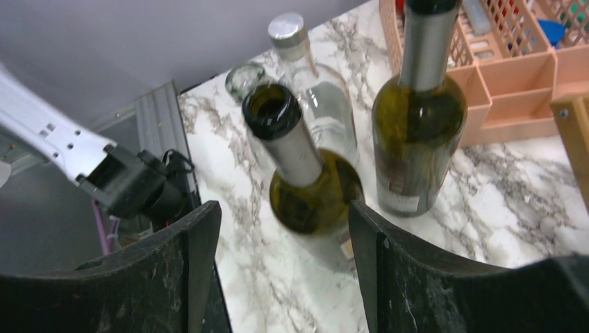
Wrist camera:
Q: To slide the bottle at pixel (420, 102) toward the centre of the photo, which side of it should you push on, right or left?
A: right
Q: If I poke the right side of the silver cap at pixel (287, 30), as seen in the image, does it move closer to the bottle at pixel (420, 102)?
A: no
